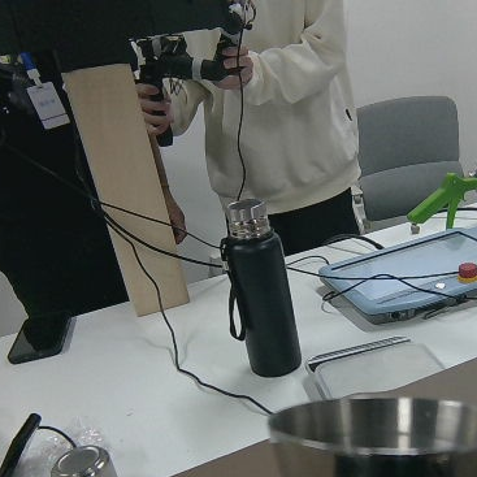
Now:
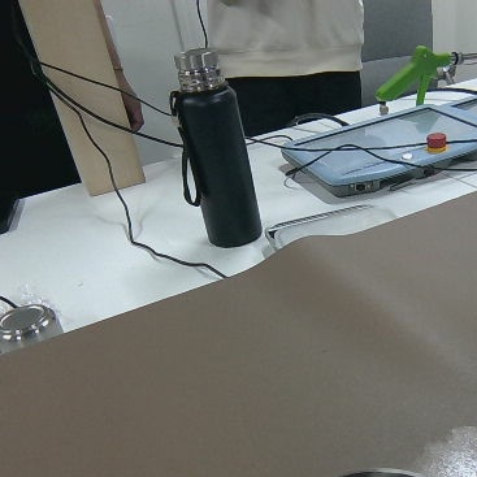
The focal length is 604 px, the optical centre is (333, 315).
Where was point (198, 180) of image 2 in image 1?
[243, 317]
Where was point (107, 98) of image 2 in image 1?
[158, 230]
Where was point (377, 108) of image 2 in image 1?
[408, 227]
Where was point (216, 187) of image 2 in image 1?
[260, 324]
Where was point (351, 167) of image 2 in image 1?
[386, 295]
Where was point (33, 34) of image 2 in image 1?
[96, 176]
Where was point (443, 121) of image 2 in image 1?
[474, 246]
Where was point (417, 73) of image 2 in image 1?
[447, 198]
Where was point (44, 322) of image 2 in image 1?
[100, 465]
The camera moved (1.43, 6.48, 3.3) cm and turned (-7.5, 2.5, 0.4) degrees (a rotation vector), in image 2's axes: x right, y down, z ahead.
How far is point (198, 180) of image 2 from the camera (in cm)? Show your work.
In image 1: (243, 317)
Lens distortion: small
Without the rotation = (243, 317) rotated by (7.5, -2.5, -0.4) degrees = (215, 238)
Disparity in y = 238 - 180 = 58 px
Pixels from centre = 238 - 315 = -77 px
Depth = (focal length × move down - pixels from centre × move ahead) / disparity = (604 × 6.48 - (-77) × 3.3) / 58 = (3913.92 - (-254.1)) / 58 = 4168.02 / 58 = 71.9 cm
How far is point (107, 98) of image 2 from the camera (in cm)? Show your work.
In image 1: (158, 230)
Lens distortion: small
Without the rotation = (158, 230) rotated by (7.5, -2.5, -0.4) degrees = (123, 147)
Disparity in y = 147 - 98 = 49 px
Pixels from centre = 147 - 315 = -168 px
Depth = (focal length × move down - pixels from centre × move ahead) / disparity = (604 × 6.48 - (-168) × 3.3) / 49 = (3913.92 - (-554.4)) / 49 = 4468.32 / 49 = 91.2 cm
